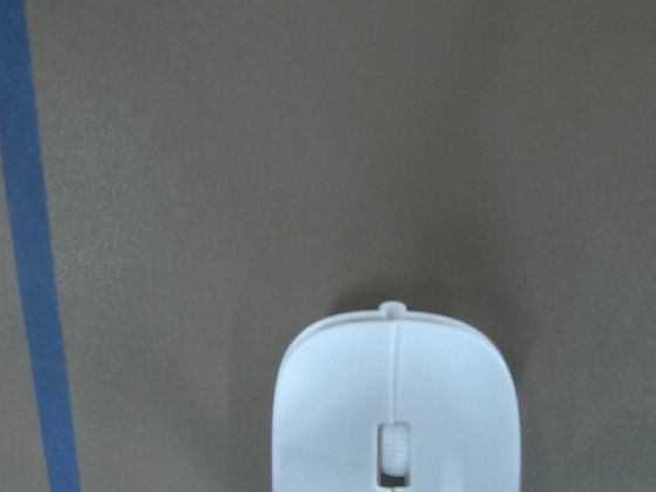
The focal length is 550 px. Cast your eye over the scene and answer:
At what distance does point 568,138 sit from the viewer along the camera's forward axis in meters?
0.12

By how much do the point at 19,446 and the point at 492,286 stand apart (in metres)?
0.15

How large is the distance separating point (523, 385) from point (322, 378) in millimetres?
58

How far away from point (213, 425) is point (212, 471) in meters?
0.02

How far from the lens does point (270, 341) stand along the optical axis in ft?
0.49

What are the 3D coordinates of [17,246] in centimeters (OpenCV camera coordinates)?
(-8.2, 0.0, 14.7)

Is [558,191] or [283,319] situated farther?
[283,319]

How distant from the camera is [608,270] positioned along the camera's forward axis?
12.9cm

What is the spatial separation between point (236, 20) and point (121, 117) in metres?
0.04

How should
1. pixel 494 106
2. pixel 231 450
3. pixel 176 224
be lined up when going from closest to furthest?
pixel 494 106
pixel 176 224
pixel 231 450

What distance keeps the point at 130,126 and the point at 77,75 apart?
0.63 inches

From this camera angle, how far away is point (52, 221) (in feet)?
0.47

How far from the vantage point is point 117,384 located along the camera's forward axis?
0.16 meters

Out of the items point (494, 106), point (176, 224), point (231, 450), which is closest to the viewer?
point (494, 106)

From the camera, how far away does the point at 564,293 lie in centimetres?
13.3

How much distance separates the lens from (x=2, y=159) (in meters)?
0.14

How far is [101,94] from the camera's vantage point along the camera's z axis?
129 millimetres

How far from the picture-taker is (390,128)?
12.3 cm

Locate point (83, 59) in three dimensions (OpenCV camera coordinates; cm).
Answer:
(-5.6, -4.3, 12.7)

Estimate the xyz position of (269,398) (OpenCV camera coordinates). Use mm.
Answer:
(-16, 43, 154)

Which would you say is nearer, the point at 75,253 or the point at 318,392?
the point at 318,392

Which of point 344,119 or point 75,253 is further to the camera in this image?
point 75,253

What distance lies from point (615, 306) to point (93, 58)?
0.451 ft
